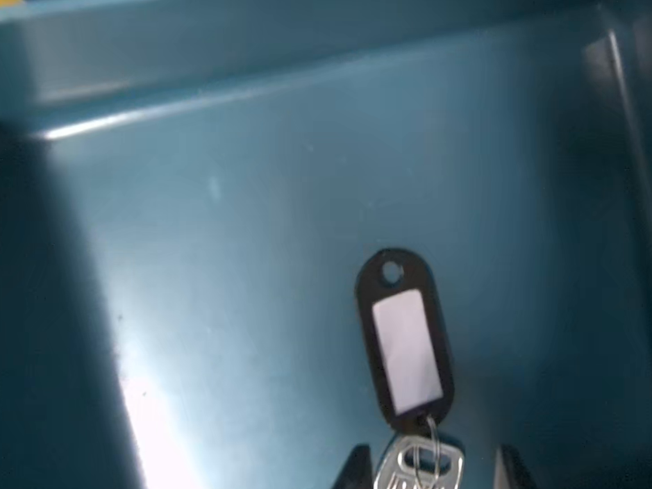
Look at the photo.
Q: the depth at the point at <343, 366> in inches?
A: 5.4 inches
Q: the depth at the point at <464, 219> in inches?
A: 5.4 inches
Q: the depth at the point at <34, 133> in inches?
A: 5.1 inches
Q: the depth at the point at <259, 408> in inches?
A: 5.4 inches
